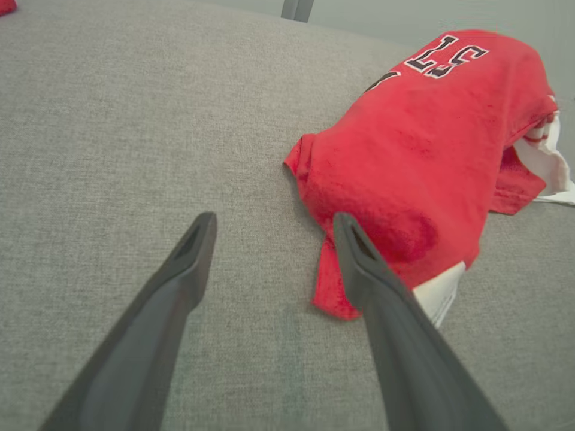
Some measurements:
distance from pixel (x=260, y=318) to the garment @ (x=421, y=137) is roughly 143 mm
distance from pixel (x=300, y=227) to pixel (x=418, y=69) is roughly 183 mm
distance from pixel (x=450, y=54) to pixel (x=307, y=290) is roughly 242 mm
distance from pixel (x=563, y=315) to pixel (x=322, y=312) is roughly 177 mm
